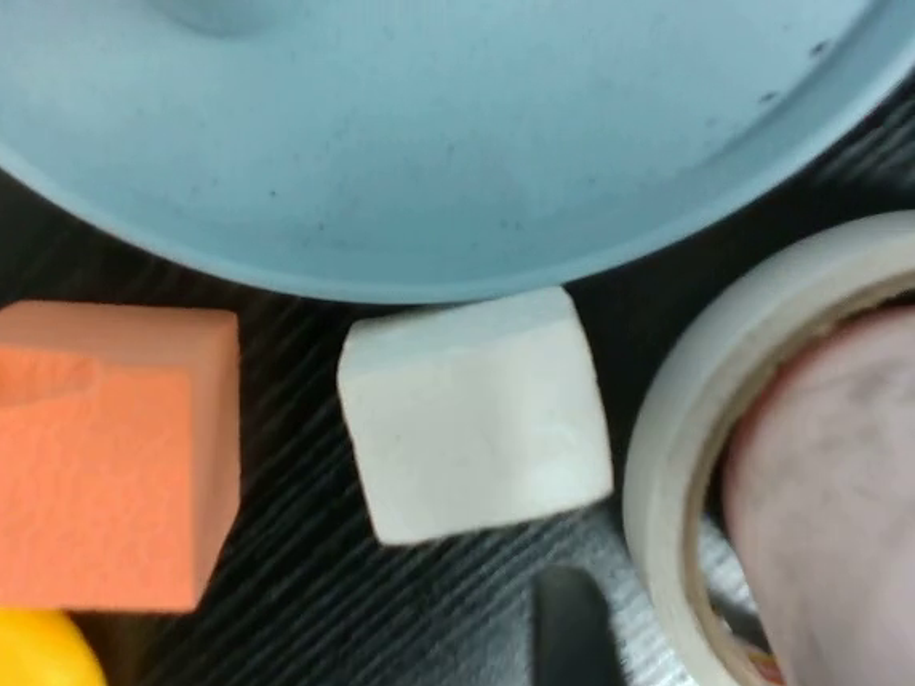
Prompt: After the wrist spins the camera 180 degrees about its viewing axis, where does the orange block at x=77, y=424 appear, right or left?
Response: Right

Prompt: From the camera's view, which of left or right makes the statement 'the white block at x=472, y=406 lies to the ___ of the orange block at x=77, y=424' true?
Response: Right

